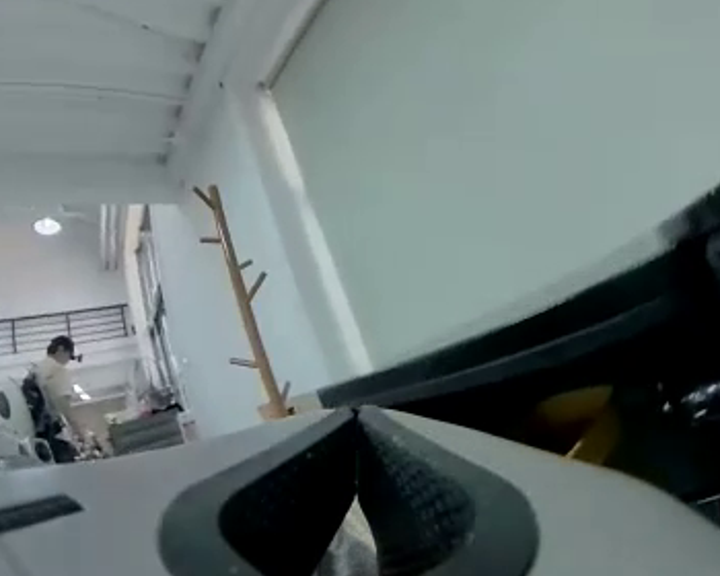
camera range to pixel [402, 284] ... 109.2 cm.
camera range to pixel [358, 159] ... 114.5 cm.
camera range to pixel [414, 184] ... 99.3 cm.
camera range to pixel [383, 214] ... 110.4 cm.
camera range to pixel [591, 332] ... 14.0 cm.
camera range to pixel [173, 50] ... 136.4 cm.
